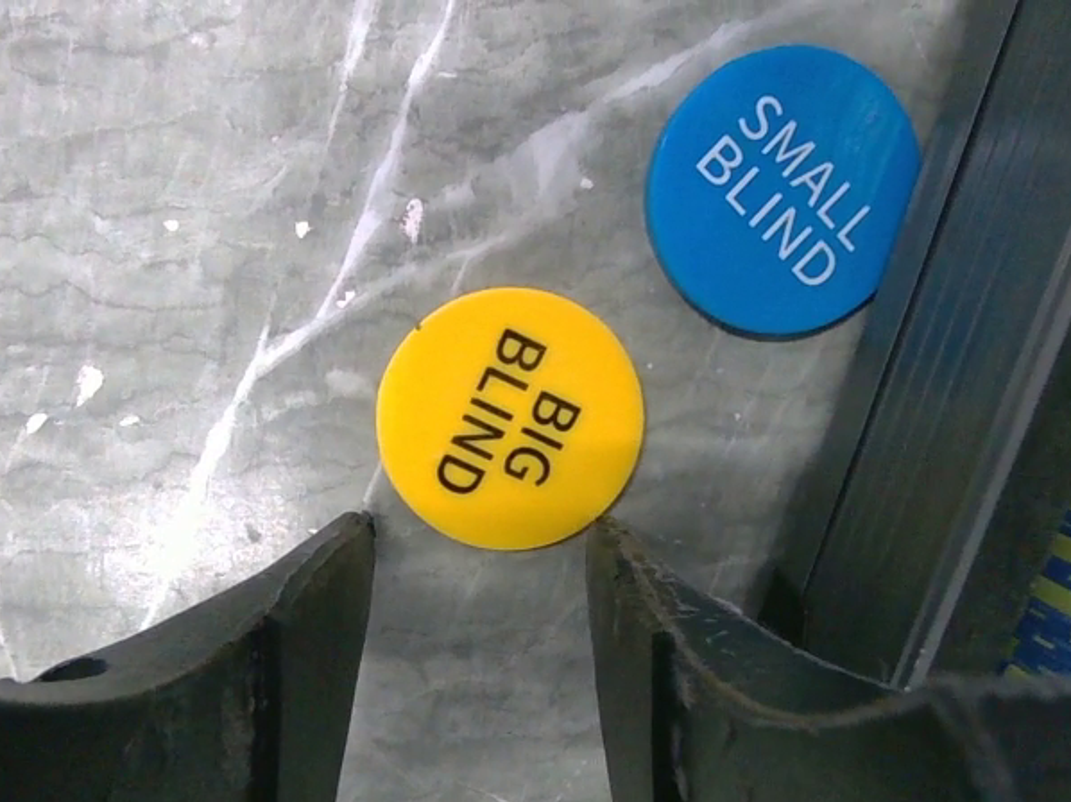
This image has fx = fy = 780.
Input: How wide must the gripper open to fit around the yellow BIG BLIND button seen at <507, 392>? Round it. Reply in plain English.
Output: Somewhere near 5 centimetres.
